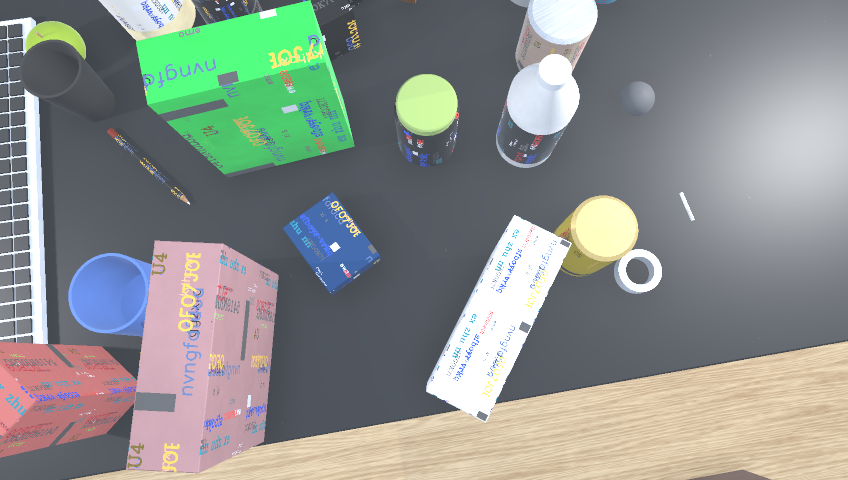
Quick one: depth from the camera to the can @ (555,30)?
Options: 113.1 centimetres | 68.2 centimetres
68.2 centimetres
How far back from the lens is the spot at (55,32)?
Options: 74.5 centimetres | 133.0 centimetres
74.5 centimetres
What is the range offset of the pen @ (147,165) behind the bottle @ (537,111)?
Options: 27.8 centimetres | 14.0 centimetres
14.0 centimetres
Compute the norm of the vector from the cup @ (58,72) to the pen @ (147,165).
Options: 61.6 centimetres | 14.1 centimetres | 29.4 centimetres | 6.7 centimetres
14.1 centimetres
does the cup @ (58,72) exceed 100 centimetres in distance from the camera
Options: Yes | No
No
